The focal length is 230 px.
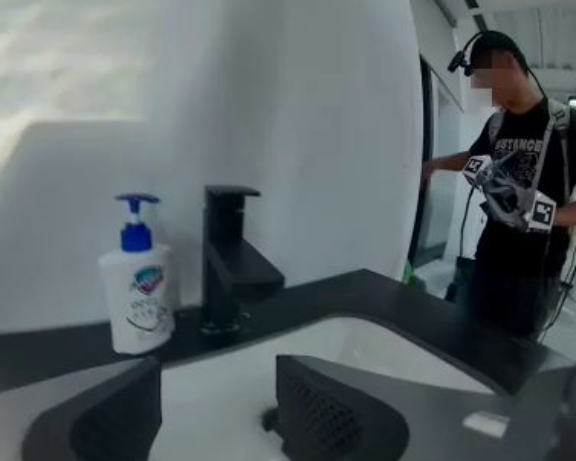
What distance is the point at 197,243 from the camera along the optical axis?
29.6 centimetres

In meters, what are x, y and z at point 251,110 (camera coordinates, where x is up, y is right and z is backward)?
(0.173, -0.046, -0.313)

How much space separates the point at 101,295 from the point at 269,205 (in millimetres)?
276

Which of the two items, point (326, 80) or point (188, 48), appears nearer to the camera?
point (188, 48)

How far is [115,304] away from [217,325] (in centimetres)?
12.8

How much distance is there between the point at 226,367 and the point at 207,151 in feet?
0.901

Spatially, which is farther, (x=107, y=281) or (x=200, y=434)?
(x=200, y=434)

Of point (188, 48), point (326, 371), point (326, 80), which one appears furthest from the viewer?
point (326, 80)

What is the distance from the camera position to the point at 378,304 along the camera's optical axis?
1.338 ft

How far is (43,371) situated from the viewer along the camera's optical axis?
0.396 feet

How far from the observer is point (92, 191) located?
198 millimetres

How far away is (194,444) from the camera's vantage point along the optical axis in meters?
0.193

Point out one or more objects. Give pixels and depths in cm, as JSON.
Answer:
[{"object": "blue pump", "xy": [136, 235], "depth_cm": 18.2}]

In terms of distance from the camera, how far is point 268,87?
324 millimetres

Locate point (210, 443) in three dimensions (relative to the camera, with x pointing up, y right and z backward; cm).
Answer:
(-26.4, -7.9, -20.6)

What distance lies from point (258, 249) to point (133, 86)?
0.941ft

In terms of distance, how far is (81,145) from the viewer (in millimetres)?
182

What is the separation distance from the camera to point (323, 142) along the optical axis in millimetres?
415
